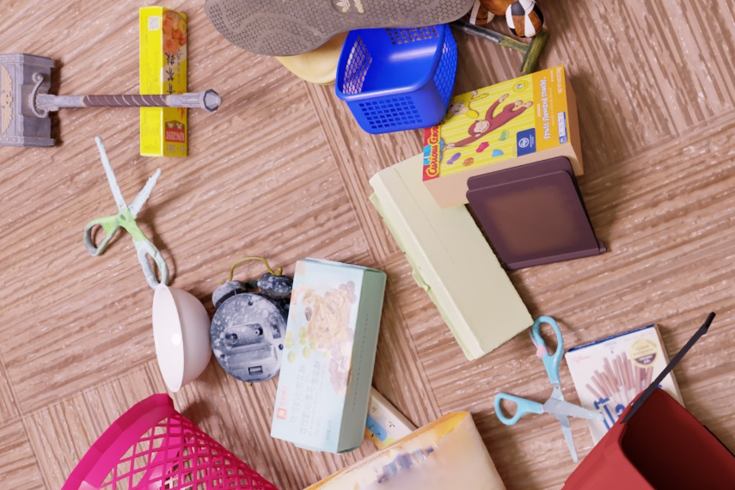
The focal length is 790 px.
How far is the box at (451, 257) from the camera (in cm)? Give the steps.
Edge pixels: (392, 165), (502, 345)
True span ≈ 19.1 cm
Span in pixels = √((502 - 392)² + (345 - 165)²) = 211 px
Distance from the camera = focal length × true span / span in pixels = 790 × 19.1 / 211 = 71.5 cm
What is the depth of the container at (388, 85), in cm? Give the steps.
Edge pixels: (335, 78), (455, 78)
True span ≈ 10.4 cm
Span in pixels = 455 - 335 = 120 px
Distance from the camera = focal length × true span / span in pixels = 790 × 10.4 / 120 = 68.5 cm
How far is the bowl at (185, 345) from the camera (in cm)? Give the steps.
Edge pixels: (168, 286), (175, 392)
True span ≈ 10.9 cm
Span in pixels = √((175 - 168)² + (392 - 286)²) = 106 px
Distance from the camera = focal length × true span / span in pixels = 790 × 10.9 / 106 = 81.2 cm
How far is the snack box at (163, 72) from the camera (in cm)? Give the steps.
Edge pixels: (163, 6), (164, 157)
True span ≈ 15.3 cm
Span in pixels = √((164 - 163)² + (157 - 6)²) = 151 px
Distance from the camera = focal length × true span / span in pixels = 790 × 15.3 / 151 = 80.0 cm
